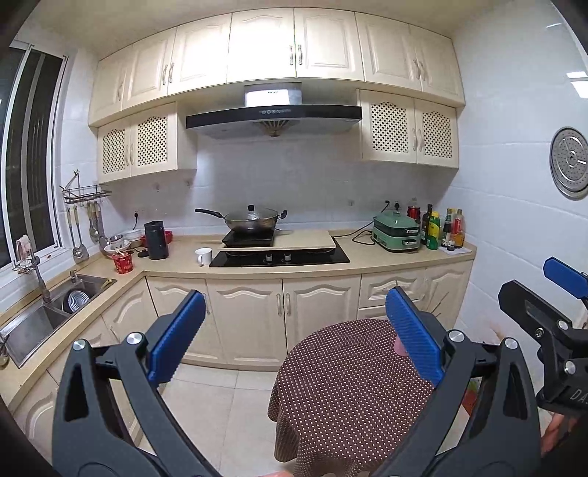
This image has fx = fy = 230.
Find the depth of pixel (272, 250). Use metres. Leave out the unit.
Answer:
1.197
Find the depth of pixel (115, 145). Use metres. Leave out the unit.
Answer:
1.139
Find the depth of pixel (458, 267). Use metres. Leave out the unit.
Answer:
1.129
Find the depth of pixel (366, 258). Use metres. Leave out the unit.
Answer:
1.195
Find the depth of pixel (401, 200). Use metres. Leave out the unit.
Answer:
1.586
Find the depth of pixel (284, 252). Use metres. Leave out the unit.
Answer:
1.216
